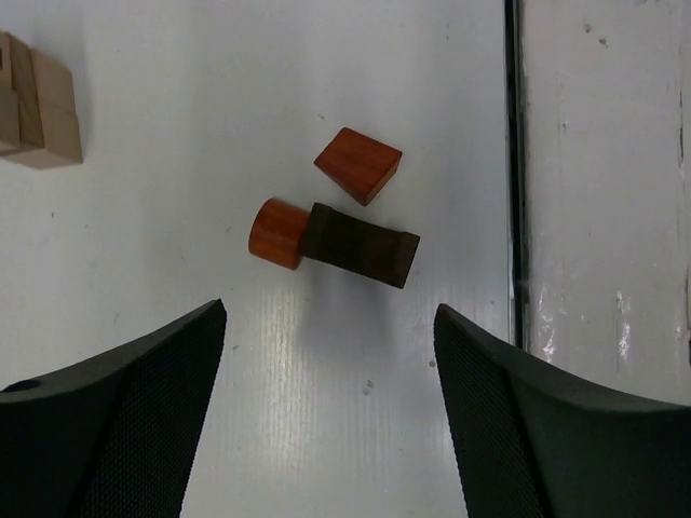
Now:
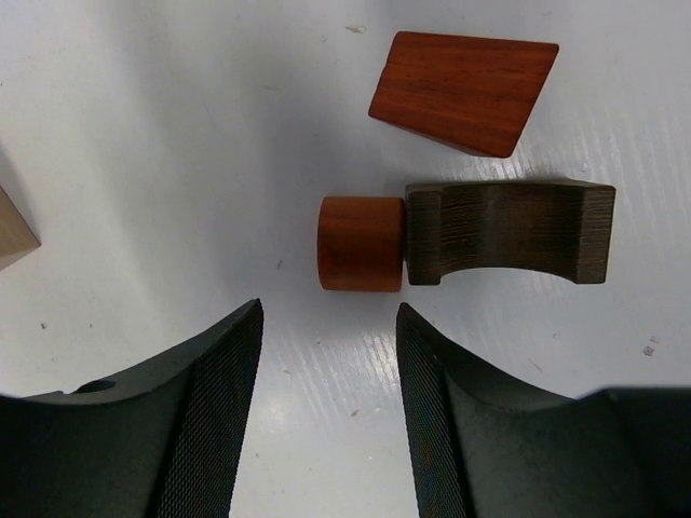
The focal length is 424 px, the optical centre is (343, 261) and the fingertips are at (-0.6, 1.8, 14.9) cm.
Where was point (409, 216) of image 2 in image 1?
[308, 217]
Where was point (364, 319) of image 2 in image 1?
[267, 282]
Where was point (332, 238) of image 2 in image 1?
[264, 220]
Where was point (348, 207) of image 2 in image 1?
[280, 208]
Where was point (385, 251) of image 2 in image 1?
[291, 241]
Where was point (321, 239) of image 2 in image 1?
[258, 218]
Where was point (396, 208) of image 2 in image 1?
[306, 218]
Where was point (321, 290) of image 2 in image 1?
[247, 253]
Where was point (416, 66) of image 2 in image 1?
[345, 145]
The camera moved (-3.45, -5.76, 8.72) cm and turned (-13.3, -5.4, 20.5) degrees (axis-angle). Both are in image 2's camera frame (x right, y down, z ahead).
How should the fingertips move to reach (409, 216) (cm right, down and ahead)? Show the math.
Match in image 1: (308, 217)
Lens distortion: small
With the camera's turn undone = (308, 217) rotated by (13.3, 5.4, -20.5) degrees = (315, 125)
Disparity in x = 315 - 409 = -94 px
Pixels from centre = 315 - 343 = -28 px
Depth = (focal length * move right - pixels from centre * move ahead) / disparity = (424 * (-3.45) - (-28) * 8.72) / (-94) = (-1462.8 - (-244.16)) / (-94) = -1218.64 / (-94) = 13.0 cm
Right of the camera = (x - centre x) * depth / focal length = (409 - 343) * 13.0 / 424 = 2.0 cm
Down from the camera = (y - centre y) * depth / focal length = (216 - 261) * 13.0 / 424 = -1.4 cm
Offset = (right, down, depth) - fingertips = (2.0, -1.4, 13.0) - (-0.6, 1.8, 14.9) = (2.6, -3.2, -1.9) cm
Is that point where the fingertips would close? no
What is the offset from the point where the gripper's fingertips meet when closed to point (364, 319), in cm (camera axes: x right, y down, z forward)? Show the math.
Match in image 1: (267, 282)
Lens distortion: small
With the camera's turn undone = (267, 282) rotated by (13.3, 5.4, -20.5) degrees = (301, 203)
Disparity in y = 203 - 319 = -116 px
Pixels from centre = 203 - 261 = -58 px
Depth = (focal length * move down - pixels from centre * move ahead) / disparity = (424 * (-5.76) - (-58) * 8.72) / (-116) = (-2442.24 - (-505.76)) / (-116) = -1936.48 / (-116) = 16.7 cm
Right of the camera = (x - centre x) * depth / focal length = (364 - 343) * 16.7 / 424 = 0.8 cm
Down from the camera = (y - centre y) * depth / focal length = (319 - 261) * 16.7 / 424 = 2.3 cm
Offset = (right, down, depth) - fingertips = (0.8, 2.3, 16.7) - (-0.6, 1.8, 14.9) = (1.4, 0.5, 1.8) cm
Is that point where the fingertips would close? maybe
